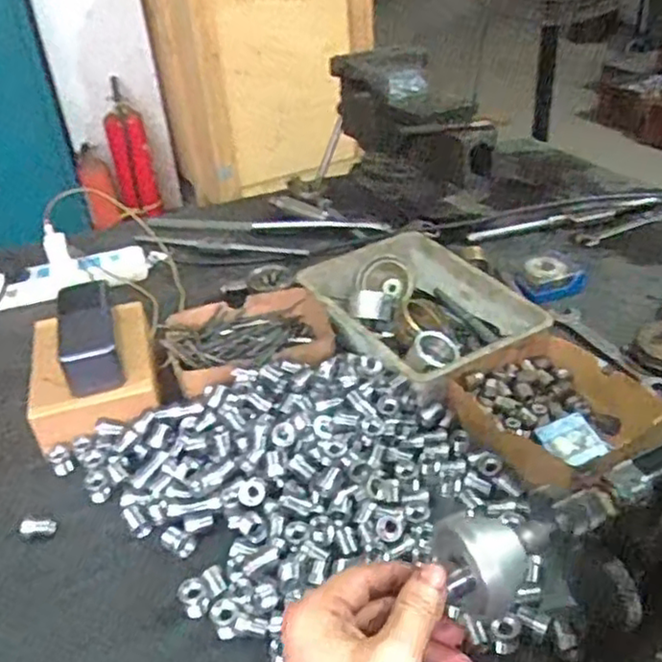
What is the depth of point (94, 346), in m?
0.679
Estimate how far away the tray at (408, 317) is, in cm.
75.6
